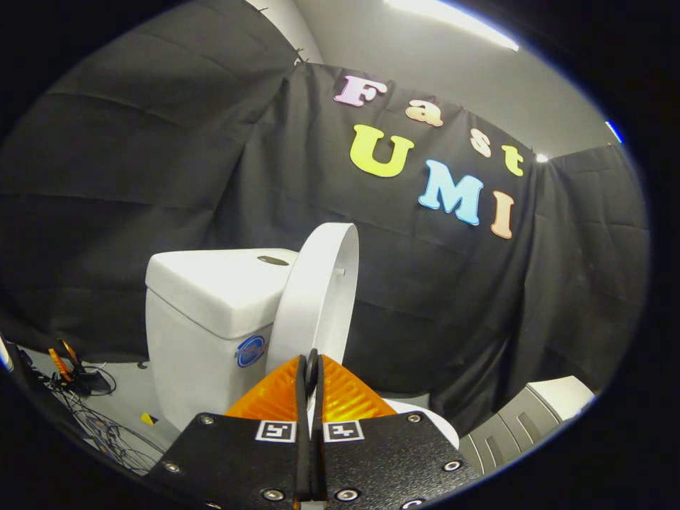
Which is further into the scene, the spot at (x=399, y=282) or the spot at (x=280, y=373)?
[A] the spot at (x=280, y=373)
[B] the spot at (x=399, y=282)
B
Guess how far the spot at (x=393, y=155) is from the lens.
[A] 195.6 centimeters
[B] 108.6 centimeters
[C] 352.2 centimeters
B
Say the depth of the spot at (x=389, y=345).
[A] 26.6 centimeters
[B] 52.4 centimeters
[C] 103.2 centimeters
C
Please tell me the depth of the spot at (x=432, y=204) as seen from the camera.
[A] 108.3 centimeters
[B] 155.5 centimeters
A
